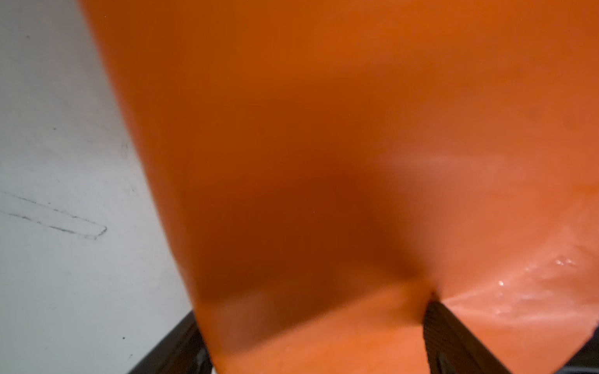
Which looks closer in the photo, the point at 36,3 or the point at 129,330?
the point at 36,3

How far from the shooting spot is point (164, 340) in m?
0.08

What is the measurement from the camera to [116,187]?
0.466ft

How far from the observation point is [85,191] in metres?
0.14

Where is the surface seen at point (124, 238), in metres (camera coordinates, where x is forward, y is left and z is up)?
(0.159, 0.097, -0.026)

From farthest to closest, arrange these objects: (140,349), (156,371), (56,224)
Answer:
(140,349)
(56,224)
(156,371)

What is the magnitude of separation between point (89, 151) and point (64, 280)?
8.6cm

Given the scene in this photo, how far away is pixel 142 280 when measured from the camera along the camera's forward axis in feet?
0.58

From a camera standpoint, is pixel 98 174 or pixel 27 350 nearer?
pixel 98 174

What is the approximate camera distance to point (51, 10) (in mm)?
103

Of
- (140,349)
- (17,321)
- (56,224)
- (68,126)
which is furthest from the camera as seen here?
(140,349)

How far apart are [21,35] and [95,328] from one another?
17.0cm

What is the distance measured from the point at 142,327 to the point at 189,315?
0.14 m

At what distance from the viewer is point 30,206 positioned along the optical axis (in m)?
0.14

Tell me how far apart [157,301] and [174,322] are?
0.02m

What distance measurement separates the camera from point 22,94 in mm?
117

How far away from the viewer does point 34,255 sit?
16.0 centimetres

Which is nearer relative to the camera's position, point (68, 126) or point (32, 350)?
point (68, 126)

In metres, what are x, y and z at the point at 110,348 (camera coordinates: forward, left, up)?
(0.208, 0.134, -0.108)

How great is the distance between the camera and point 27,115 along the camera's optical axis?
0.12 m

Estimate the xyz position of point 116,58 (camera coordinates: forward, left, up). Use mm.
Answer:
(107, 72, 48)

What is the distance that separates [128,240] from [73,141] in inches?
2.26
